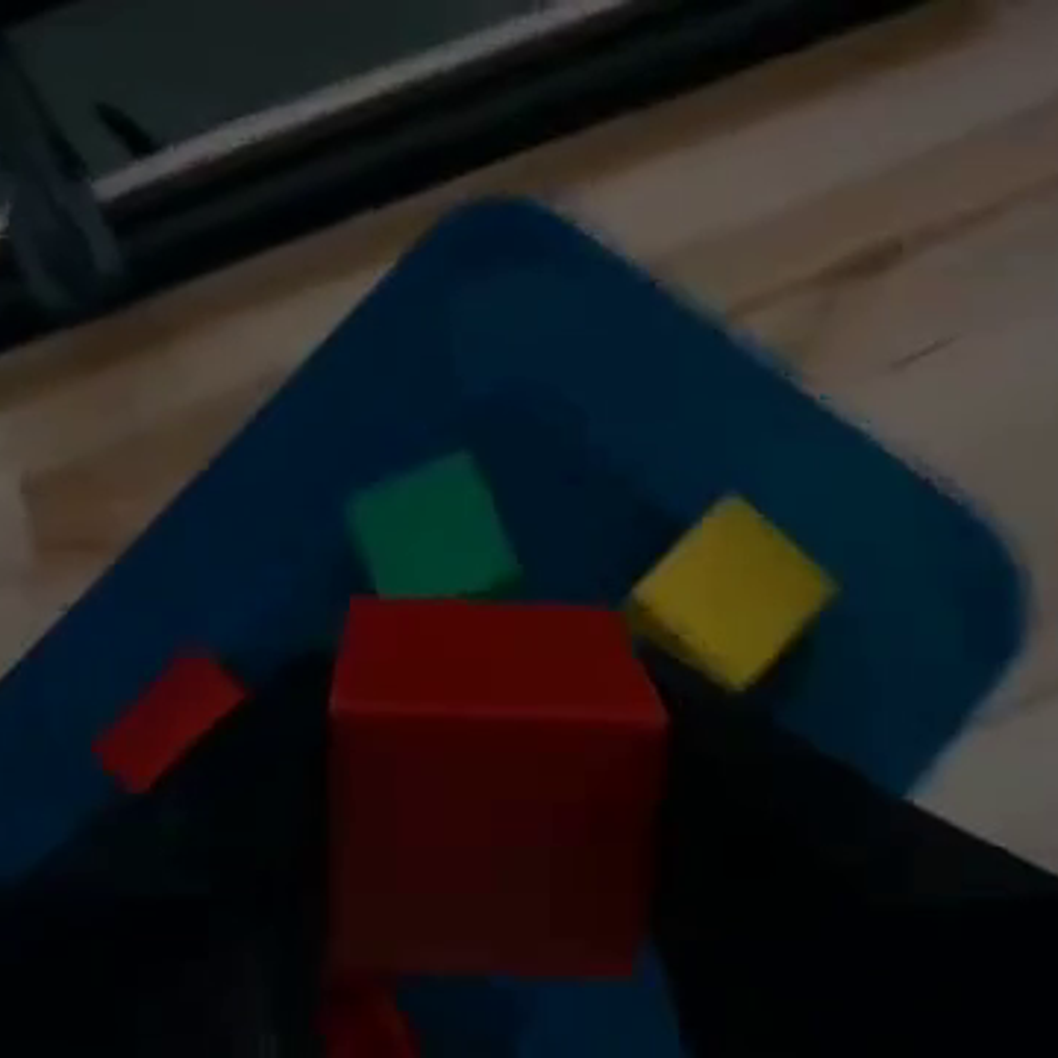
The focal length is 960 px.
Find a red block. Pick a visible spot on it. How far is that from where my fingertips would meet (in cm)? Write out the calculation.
Where the fingertips would meet: pixel (491, 704), depth ≈ 11.0 cm
Red block: pixel (498, 715), depth ≈ 8.2 cm
Ahead = object depth - fingertip depth = 8.2 - 11.0 = -2.8 cm
Right of the fingertips ≈ -0.2 cm
Down from the fingertips ≈ -0.4 cm
Total distance = √(ahead² + right² + down²) = √((-2.8)² + (-0.2)² + (-0.4)²) = 2.8 cm
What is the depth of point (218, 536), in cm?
18.2
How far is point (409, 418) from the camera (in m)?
0.20
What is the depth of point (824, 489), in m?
0.18
